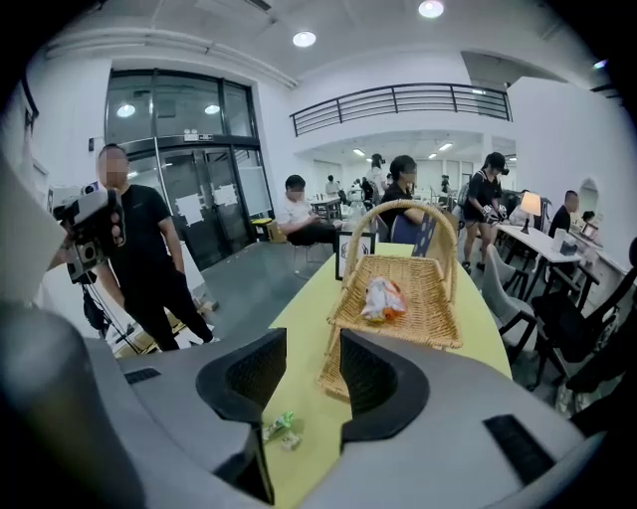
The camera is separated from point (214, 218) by 2.78 metres.
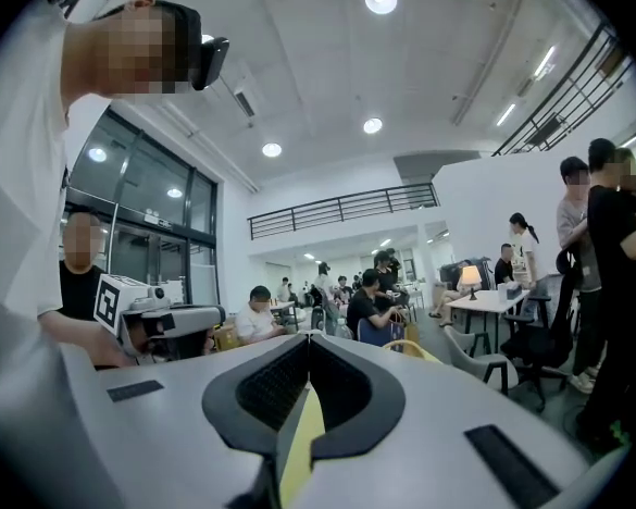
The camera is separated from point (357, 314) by 1.61 metres.
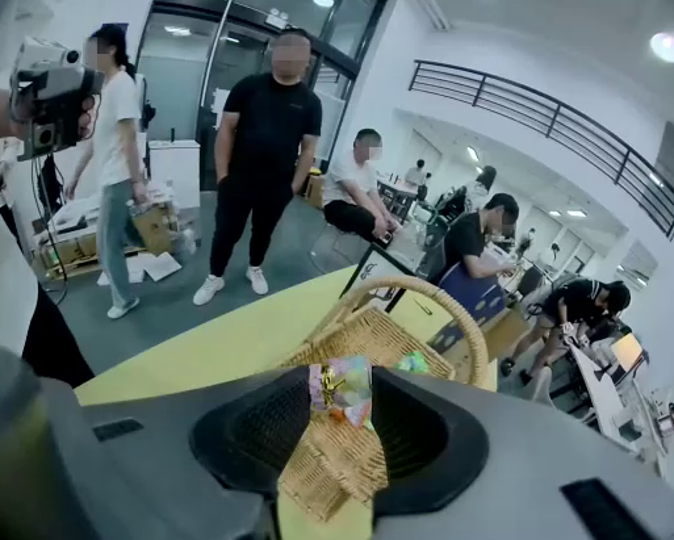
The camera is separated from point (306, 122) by 0.91 metres.
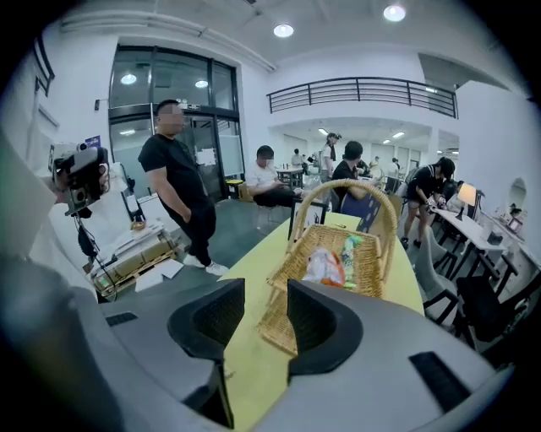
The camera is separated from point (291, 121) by 3.51 metres.
